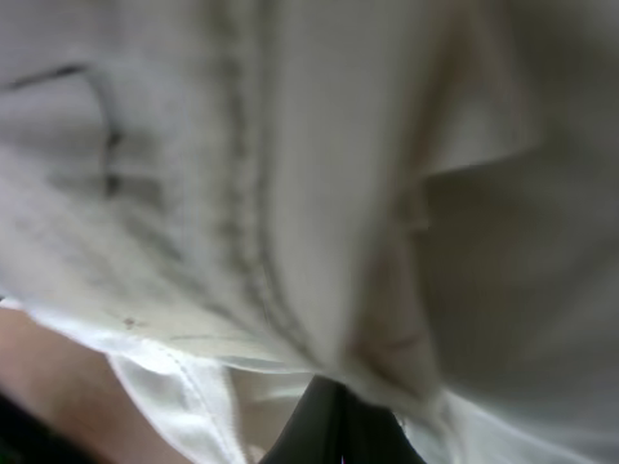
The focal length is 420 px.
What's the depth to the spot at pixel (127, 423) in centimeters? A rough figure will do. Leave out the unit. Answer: 23
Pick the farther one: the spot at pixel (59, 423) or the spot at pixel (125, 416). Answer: spot at pixel (59, 423)
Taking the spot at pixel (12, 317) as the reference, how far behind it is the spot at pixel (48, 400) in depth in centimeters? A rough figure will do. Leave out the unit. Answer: 5
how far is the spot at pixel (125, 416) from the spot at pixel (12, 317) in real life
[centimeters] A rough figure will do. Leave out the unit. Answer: 9
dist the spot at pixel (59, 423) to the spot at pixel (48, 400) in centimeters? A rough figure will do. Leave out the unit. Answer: 3
